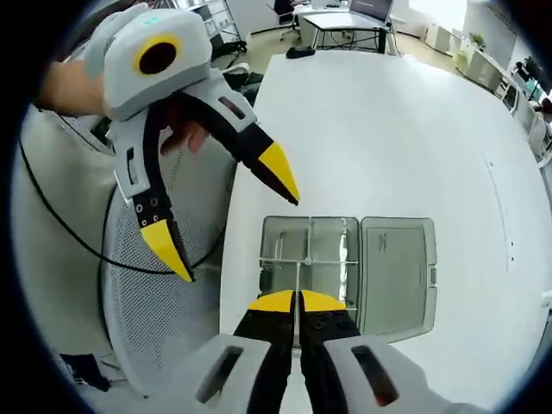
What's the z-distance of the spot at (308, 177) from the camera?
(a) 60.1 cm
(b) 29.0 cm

(b)

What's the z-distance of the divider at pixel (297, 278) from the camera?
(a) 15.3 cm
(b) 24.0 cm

(b)

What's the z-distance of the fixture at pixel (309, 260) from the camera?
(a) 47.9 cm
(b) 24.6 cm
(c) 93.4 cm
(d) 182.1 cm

(b)

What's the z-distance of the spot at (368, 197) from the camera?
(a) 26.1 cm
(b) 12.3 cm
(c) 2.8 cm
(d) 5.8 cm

(a)

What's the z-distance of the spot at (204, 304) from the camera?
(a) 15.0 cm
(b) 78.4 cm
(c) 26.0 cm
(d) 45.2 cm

(c)

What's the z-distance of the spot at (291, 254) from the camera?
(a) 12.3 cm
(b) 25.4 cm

(b)

